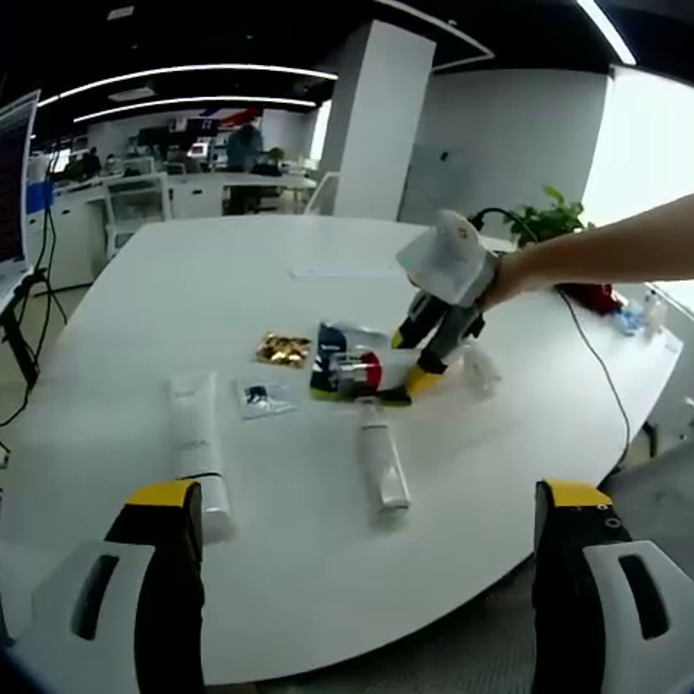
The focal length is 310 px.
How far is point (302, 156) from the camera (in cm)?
500.7
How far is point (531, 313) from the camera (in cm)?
67.8
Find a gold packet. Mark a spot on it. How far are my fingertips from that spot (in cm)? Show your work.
Where the fingertips would meet: pixel (363, 465), depth ≈ 12.4 cm
Gold packet: pixel (281, 350), depth ≈ 38.5 cm
Forward = object depth − fingertip depth = 38.5 − 12.4 = 26.1 cm
Right of the fingertips ≈ -11.1 cm
Down from the fingertips ≈ -4.6 cm
Distance = √(forward² + right² + down²) = √(26.1² + (-11.1)² + (-4.6)²) = 28.7 cm
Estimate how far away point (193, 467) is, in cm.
19.7
